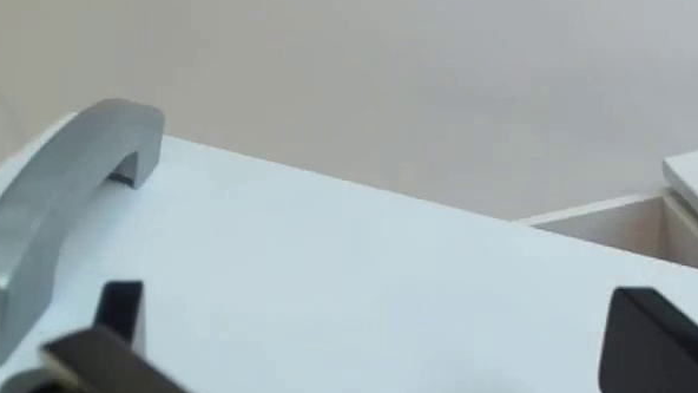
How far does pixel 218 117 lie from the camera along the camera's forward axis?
47.6cm

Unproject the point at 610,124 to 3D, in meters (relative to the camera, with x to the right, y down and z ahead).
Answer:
(0.132, -0.037, 0.474)

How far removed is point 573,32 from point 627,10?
0.087 ft

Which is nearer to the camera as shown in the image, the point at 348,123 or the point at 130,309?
the point at 130,309

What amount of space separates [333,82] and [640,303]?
0.323m

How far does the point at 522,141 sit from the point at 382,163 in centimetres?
7.4

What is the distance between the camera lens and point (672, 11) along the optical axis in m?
0.454

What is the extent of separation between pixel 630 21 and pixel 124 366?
40.2cm

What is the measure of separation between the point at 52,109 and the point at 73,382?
404mm

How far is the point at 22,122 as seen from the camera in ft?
1.573

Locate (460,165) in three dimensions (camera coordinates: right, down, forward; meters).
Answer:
(0.058, -0.017, 0.483)

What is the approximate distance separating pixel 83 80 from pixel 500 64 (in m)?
0.226

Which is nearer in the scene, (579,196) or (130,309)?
(130,309)

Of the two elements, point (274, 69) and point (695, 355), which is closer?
point (695, 355)

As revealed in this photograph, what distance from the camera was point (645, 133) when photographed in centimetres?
47.5

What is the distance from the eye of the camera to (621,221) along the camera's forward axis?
0.407m

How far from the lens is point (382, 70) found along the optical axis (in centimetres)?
46.6

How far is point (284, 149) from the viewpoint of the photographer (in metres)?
0.482

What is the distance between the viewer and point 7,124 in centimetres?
48.0

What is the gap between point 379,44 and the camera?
0.461 m

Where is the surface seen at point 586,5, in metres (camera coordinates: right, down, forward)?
(0.116, -0.095, 0.454)
